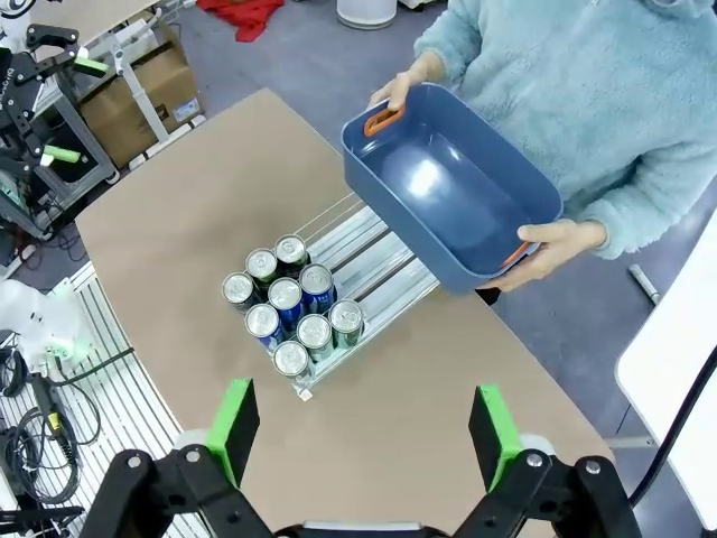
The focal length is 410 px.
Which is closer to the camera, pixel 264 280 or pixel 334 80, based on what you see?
pixel 264 280

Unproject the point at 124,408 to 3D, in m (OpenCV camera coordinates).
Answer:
(-0.534, 0.298, 0.786)

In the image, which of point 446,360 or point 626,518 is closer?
point 626,518

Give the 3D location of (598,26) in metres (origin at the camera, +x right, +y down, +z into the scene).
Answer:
(0.297, -0.310, 0.362)

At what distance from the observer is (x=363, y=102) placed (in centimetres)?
203.3

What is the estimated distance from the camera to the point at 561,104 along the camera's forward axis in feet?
1.539

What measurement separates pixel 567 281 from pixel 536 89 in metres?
1.469

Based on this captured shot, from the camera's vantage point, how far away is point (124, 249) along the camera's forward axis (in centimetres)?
78.3

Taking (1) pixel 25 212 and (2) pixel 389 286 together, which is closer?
(2) pixel 389 286

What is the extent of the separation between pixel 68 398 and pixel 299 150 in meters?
0.829

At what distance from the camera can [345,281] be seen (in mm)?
758

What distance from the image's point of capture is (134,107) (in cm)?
162.1

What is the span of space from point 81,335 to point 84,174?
4.230 feet

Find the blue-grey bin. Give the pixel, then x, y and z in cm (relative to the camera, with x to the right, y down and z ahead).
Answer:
(447, 191), at (13.6, -13.2, 59.2)

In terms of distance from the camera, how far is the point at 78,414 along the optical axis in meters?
0.775

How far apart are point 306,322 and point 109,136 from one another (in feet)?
5.684

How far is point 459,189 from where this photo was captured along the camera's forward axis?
59.2cm

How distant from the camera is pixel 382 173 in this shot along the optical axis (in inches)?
23.66
